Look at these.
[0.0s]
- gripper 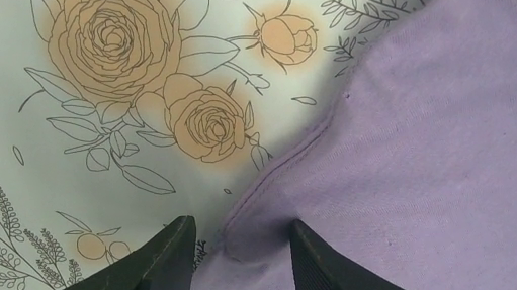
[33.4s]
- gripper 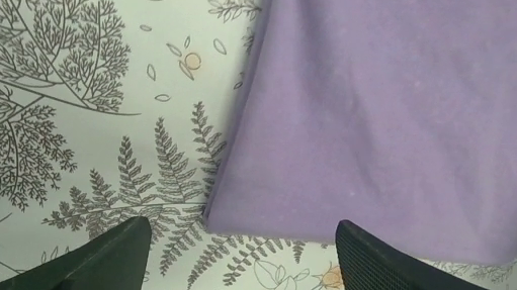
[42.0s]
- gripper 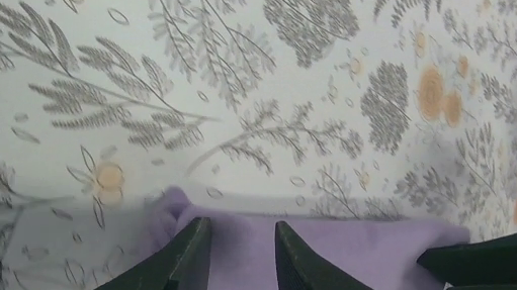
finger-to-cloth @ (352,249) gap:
12.1 cm.
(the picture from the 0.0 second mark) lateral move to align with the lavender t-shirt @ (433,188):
Right by 7.5 cm.
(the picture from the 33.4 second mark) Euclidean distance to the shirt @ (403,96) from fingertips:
13.4 cm.
